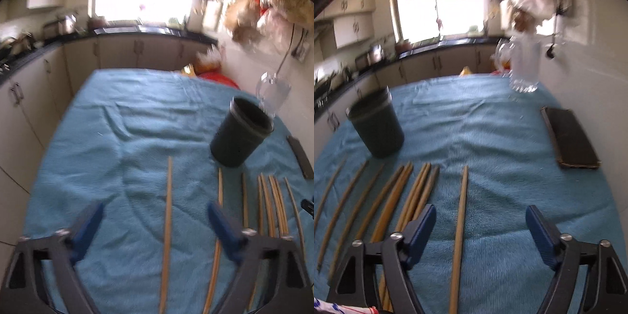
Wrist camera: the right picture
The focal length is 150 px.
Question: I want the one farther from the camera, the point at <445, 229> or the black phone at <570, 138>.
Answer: black phone at <570, 138>

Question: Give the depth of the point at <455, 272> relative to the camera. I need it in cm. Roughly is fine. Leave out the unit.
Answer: 11

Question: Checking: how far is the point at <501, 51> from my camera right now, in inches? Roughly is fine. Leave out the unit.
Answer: 13

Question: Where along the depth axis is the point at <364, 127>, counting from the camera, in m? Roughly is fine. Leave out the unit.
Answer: 0.18

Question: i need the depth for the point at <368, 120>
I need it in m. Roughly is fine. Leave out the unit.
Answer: 0.17

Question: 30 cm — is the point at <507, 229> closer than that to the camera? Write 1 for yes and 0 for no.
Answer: 1

